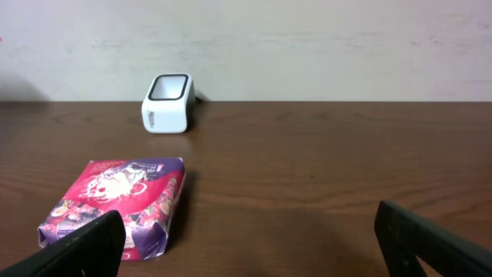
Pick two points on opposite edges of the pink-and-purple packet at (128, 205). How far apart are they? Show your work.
Actual span ≈ 12.5 cm
Edges: (64, 195), (173, 212)
Apparent span = √((173 - 64)² + (212 - 195)²) = 110 px
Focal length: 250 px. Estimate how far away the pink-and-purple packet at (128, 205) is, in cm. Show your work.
Distance from the camera = focal length × actual span / apparent span = 250 × 12.5 / 110 = 28.4 cm
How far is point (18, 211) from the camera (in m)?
0.336
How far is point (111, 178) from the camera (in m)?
0.295
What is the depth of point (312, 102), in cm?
58.7
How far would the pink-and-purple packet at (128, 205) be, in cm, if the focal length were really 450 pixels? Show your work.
Distance from the camera = focal length × actual span / apparent span = 450 × 12.5 / 110 = 51.1 cm
